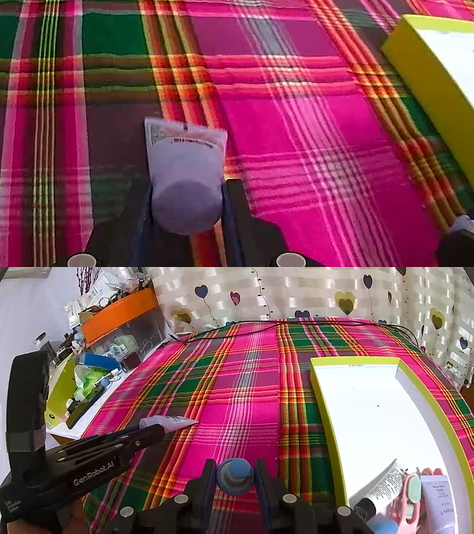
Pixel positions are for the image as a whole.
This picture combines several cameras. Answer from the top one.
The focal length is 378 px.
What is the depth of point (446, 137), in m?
0.202
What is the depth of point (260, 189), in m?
0.161
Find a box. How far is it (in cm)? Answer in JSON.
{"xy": [447, 94], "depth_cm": 19.9}
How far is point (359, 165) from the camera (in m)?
0.180
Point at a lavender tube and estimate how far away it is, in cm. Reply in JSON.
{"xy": [185, 172], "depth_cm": 11.7}
